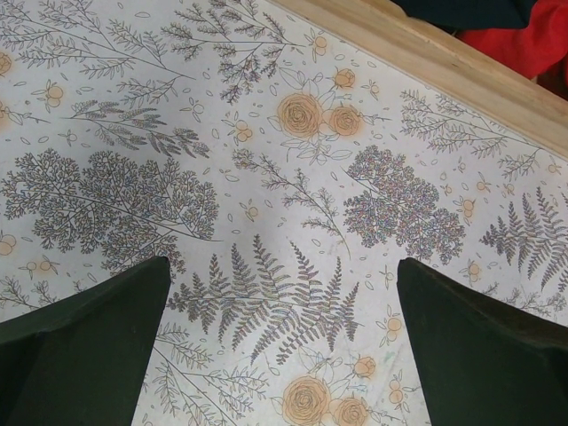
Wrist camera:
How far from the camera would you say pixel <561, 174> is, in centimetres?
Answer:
About 38 cm
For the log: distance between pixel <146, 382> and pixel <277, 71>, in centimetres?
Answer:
About 27 cm
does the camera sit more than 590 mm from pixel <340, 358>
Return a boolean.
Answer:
False
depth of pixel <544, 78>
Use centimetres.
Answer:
About 37 cm
